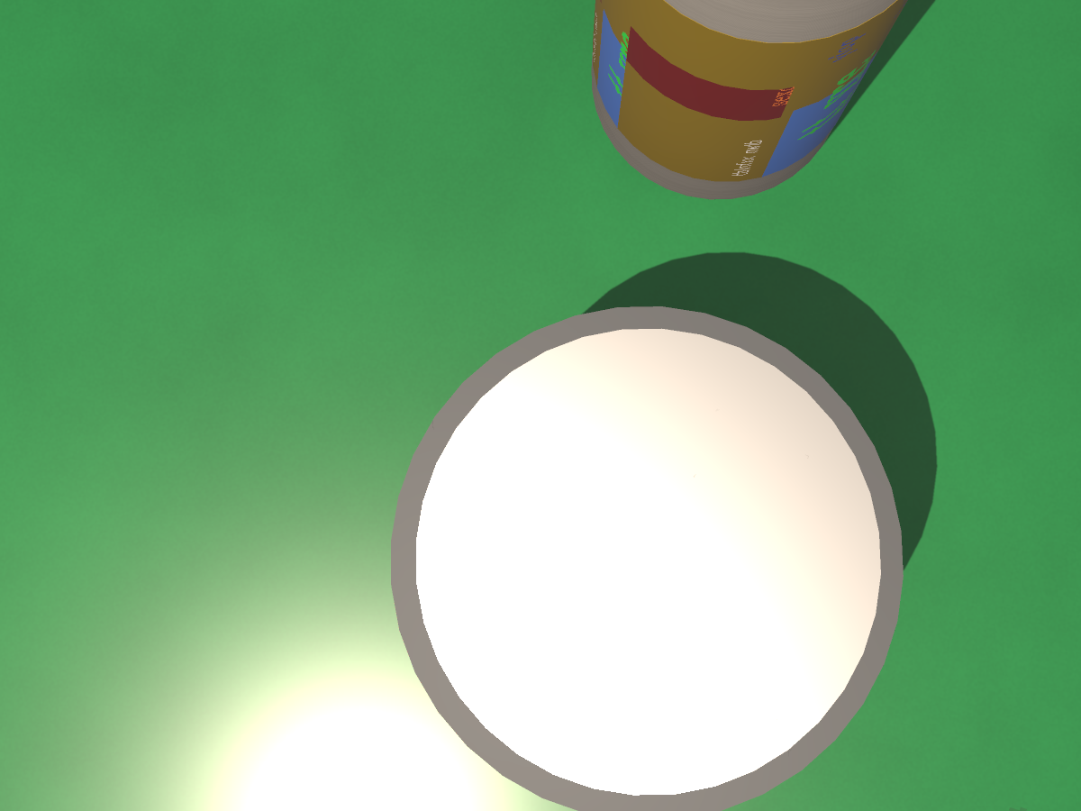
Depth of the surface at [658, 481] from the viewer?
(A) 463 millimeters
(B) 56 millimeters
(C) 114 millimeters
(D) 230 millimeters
(D) 230 millimeters
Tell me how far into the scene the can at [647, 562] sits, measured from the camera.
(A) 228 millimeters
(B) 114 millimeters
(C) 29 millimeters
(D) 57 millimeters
(A) 228 millimeters
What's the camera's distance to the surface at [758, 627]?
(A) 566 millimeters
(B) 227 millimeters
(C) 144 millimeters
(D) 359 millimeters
(B) 227 millimeters
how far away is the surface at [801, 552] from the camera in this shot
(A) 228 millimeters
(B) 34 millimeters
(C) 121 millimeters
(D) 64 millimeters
(A) 228 millimeters
